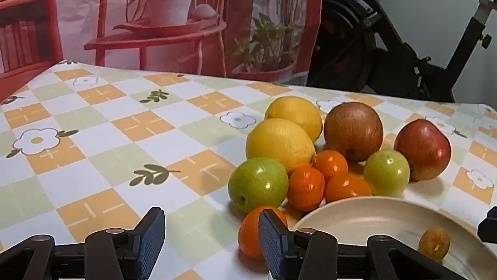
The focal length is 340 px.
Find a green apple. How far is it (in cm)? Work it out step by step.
Pixel: (260, 182)
Edge pixels: (228, 189), (288, 177)
Size in the image = sqrt((288 - 228)^2 + (189 - 177)^2) = 61 px
True size: about 4.9 cm
Depth = focal length * true size / size in the image = 340 * 4.9 / 61 = 27.3 cm
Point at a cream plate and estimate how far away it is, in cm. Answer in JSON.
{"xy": [353, 219], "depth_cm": 24.9}
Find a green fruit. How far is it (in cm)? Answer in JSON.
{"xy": [386, 172], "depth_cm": 28.1}
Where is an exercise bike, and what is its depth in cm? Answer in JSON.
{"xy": [348, 61], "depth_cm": 135.5}
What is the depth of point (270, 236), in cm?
12.4
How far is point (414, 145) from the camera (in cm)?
30.2
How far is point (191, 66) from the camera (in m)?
1.024
